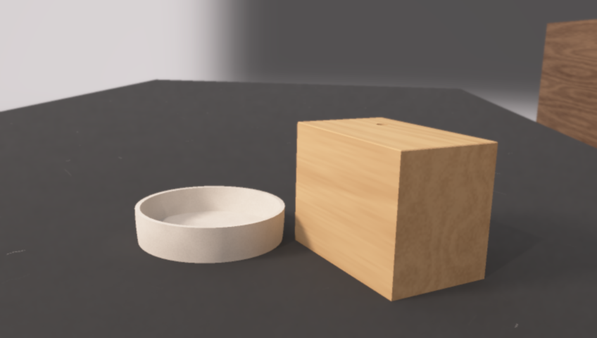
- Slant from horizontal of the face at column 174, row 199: 88°
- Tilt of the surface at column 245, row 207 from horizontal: 86°
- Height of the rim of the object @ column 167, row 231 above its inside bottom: 2 centimeters
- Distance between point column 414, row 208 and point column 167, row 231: 14 centimeters
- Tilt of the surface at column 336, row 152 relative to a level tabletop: 90°
